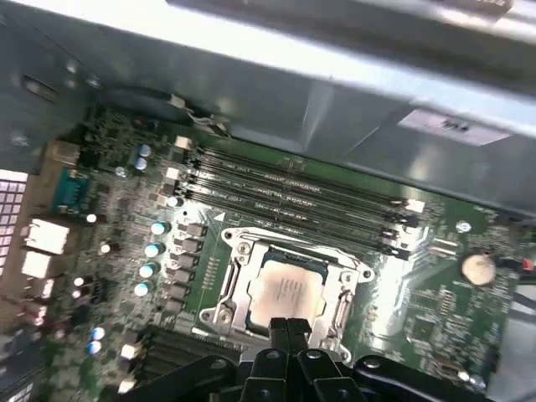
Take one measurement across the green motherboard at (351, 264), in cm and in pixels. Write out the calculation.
True span: about 29.3 cm
Opposite edges: (79, 254), (515, 271)
Apparent span = sqrt((515 - 79)^2 + (271 - 254)^2) = 436 px
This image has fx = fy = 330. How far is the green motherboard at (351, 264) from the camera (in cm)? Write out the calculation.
Depth = focal length * true span / apparent span = 330 * 29.3 / 436 = 22.2 cm
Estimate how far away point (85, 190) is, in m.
0.23
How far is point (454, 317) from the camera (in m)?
0.22
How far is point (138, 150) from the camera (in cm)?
22.4
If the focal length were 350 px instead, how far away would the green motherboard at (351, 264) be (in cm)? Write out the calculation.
Depth = focal length * true span / apparent span = 350 * 29.3 / 436 = 23.5 cm
